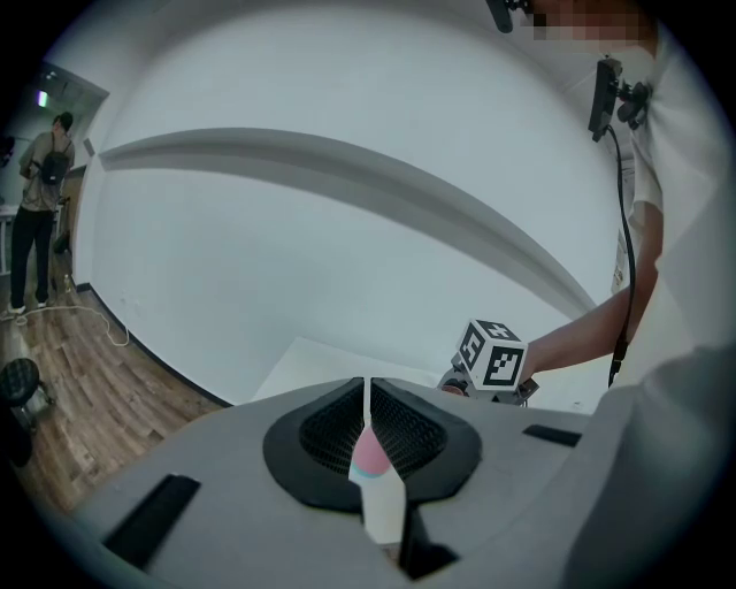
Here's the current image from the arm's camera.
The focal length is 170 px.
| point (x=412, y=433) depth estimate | 6.9 centimeters |
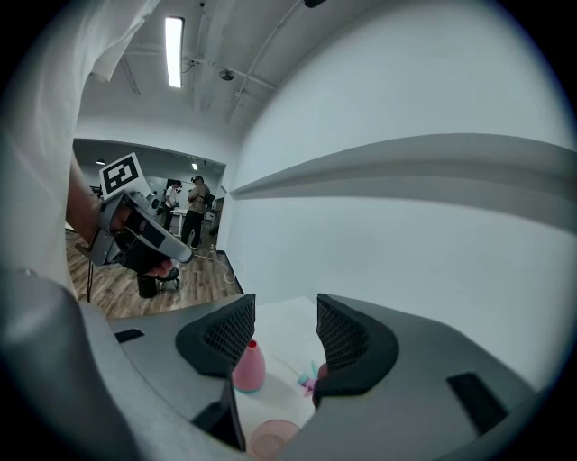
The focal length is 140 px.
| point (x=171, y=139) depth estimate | 213.6 centimeters |
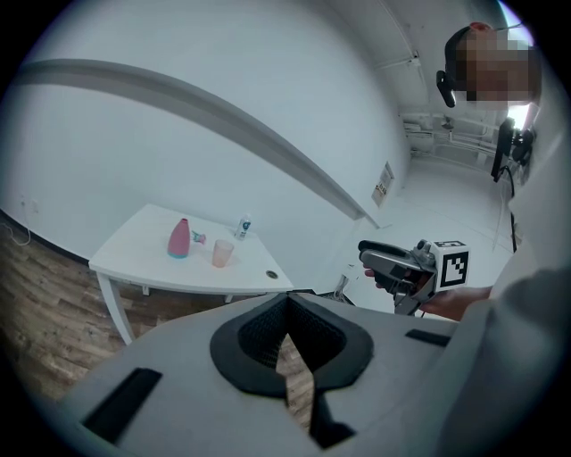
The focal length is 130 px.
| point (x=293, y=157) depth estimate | 104.9 centimeters |
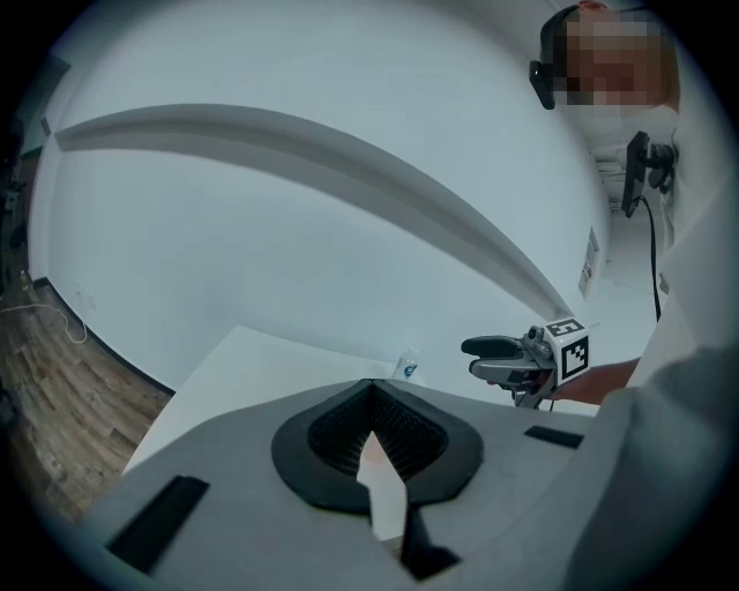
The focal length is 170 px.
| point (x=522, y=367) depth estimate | 18.1 centimeters |
